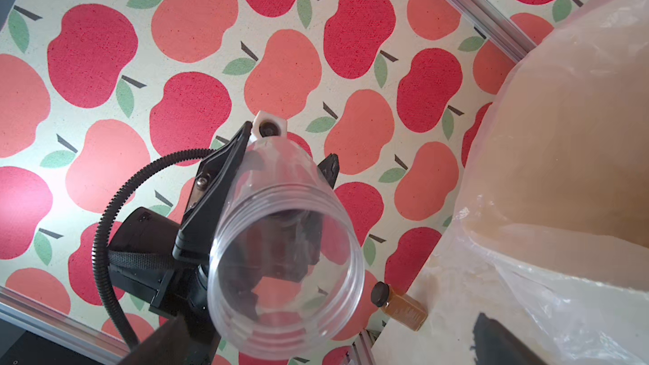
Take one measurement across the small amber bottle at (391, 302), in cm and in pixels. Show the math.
Real size ≈ 11.8 cm
Endpoints: (371, 290), (424, 321)
Size in the image = sqrt((424 - 371)^2 + (321 - 290)^2) = 61 px
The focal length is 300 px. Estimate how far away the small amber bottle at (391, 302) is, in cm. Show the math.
Depth = focal length * real size / size in the image = 300 * 11.8 / 61 = 58.0 cm
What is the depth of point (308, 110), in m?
0.66
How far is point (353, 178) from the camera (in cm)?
69.5
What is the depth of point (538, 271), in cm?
17.1
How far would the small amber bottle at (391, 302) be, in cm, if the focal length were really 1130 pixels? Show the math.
Depth = focal length * real size / size in the image = 1130 * 11.8 / 61 = 218.6 cm
